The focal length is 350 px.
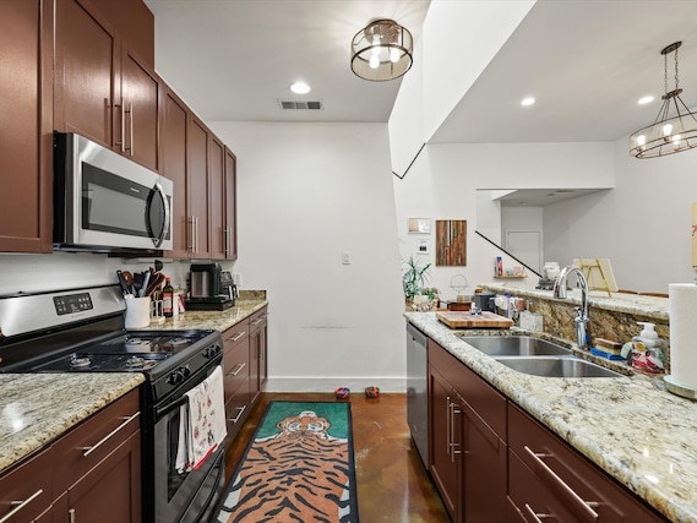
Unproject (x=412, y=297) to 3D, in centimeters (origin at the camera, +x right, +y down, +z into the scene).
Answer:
(72, 41, 407)

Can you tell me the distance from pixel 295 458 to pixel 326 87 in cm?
262

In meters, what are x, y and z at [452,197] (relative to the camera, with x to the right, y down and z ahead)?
(1.43, -0.88, 4.94)

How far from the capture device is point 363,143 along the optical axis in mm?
3426

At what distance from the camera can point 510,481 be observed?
1098mm

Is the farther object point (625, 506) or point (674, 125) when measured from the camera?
point (674, 125)

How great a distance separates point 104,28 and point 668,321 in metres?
2.41

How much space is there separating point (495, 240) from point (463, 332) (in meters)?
5.36

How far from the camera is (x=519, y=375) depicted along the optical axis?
1.19m

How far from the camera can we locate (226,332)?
82.8 inches

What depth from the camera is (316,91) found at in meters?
2.76

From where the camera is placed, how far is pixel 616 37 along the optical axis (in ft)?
8.94

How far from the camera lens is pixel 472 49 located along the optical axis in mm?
3363

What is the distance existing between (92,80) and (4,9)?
374 mm

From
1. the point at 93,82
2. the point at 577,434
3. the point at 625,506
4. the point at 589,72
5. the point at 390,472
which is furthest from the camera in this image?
the point at 589,72

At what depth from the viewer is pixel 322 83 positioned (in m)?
2.63

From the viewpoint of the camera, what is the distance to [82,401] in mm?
922

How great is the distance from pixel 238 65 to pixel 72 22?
48.4 inches

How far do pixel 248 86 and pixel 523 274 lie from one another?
4216mm

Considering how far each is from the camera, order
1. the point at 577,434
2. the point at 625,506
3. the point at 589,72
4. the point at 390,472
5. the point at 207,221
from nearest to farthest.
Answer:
the point at 625,506 < the point at 577,434 < the point at 390,472 < the point at 207,221 < the point at 589,72

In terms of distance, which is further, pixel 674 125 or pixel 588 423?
pixel 674 125

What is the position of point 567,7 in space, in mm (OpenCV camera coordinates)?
(1403, -1629, 2336)

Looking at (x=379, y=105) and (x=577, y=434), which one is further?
(x=379, y=105)
